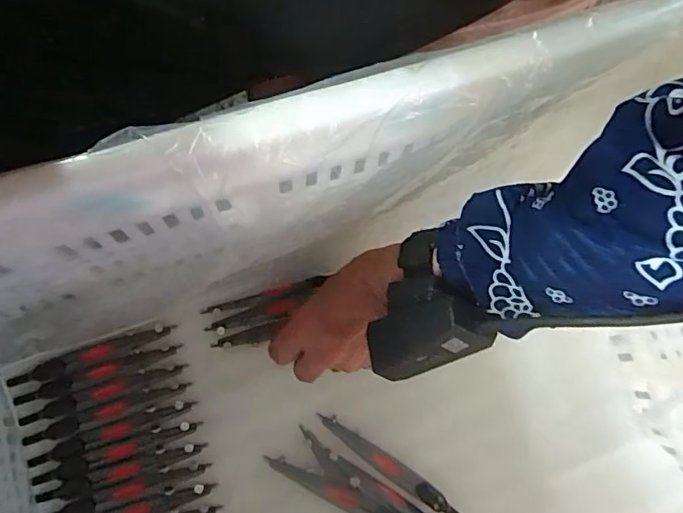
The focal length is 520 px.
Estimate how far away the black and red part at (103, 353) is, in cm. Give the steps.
Edges: (6, 386), (172, 330)
Physical span ≈ 13.7 cm
Span in the image = √((172 - 6)² + (386 - 330)²) = 175 px
Depth = focal length × physical span / span in the image = 520 × 13.7 / 175 = 40.7 cm
